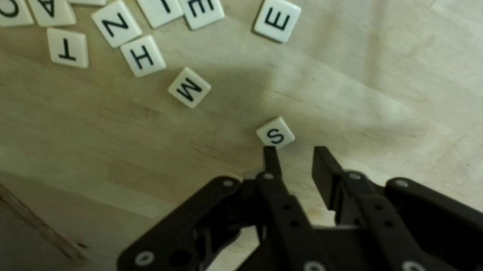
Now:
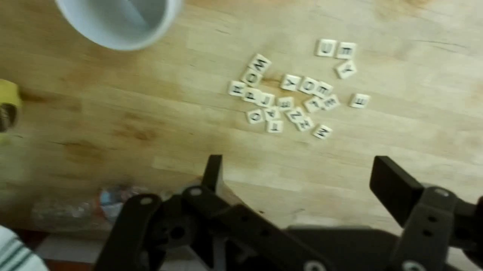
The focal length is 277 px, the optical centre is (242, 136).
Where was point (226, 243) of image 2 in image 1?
on the gripper
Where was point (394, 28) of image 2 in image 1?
out of view
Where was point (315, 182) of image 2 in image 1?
hidden
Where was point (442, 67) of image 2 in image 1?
out of view
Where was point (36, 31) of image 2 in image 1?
out of view
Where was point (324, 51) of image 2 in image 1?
out of view
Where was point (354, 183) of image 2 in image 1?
hidden
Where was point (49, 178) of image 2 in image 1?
out of view
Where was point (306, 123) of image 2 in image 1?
[145, 55]
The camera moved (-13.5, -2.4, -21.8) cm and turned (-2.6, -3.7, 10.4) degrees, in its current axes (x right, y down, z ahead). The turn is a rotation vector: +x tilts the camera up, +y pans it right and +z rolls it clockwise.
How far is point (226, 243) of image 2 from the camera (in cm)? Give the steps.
In image 1: it moves with the camera, so can't triangulate
Depth by eye ≈ 9.6 cm
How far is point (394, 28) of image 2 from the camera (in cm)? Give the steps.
In image 1: out of view, so can't triangulate
Depth by eye ≈ 30.9 cm
